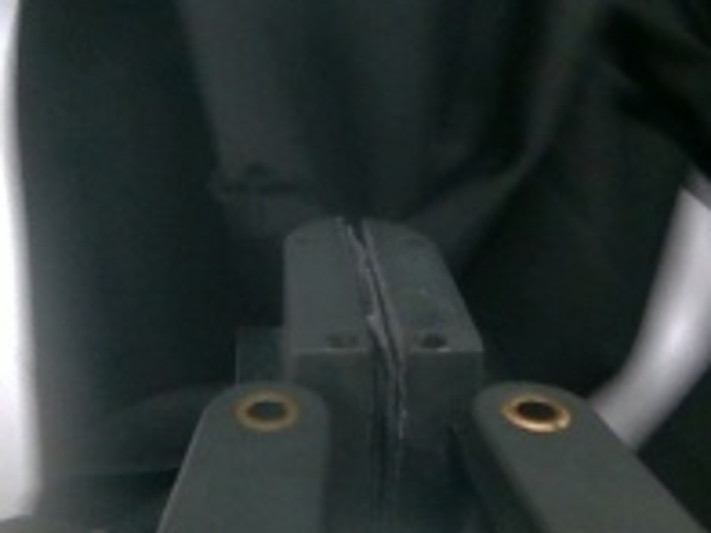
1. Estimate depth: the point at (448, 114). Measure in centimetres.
Looking through the camera, the point at (448, 114) is about 14.6 cm away.
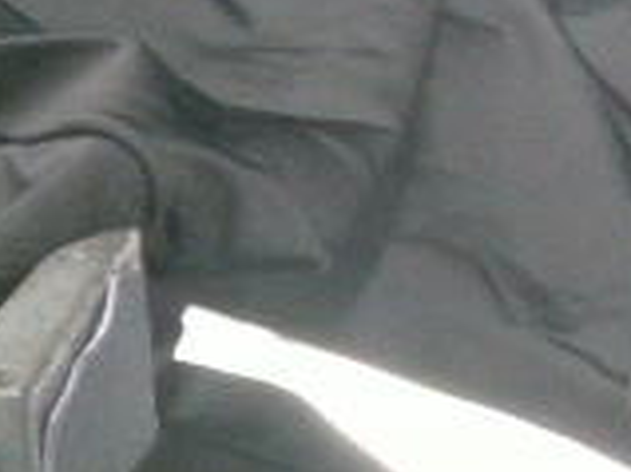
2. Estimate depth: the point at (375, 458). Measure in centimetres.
Looking through the camera, the point at (375, 458) is about 14.7 cm away.
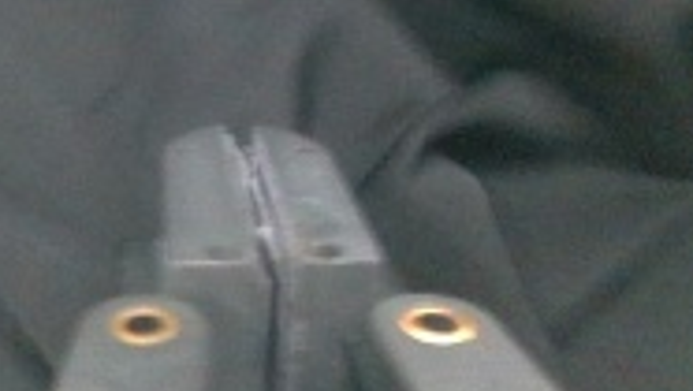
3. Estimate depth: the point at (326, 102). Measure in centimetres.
Looking through the camera, the point at (326, 102) is about 14.5 cm away.
